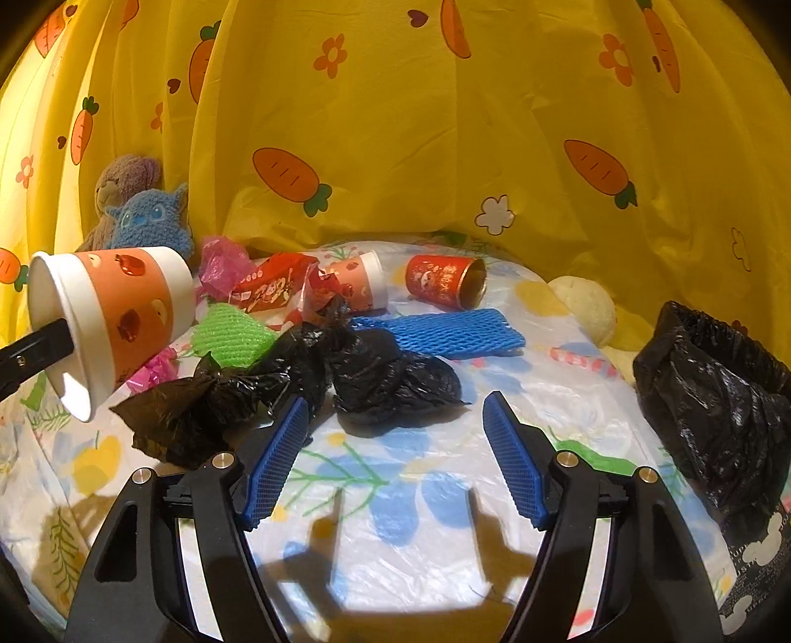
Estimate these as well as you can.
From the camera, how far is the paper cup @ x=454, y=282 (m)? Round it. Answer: 0.33 m.
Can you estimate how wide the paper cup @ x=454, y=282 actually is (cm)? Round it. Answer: 6 cm.
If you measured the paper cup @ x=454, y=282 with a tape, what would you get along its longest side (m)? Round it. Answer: 0.10 m.
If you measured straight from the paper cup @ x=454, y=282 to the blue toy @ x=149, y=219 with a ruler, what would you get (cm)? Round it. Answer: 51 cm.
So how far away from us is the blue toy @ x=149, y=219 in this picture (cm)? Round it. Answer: 38 cm.
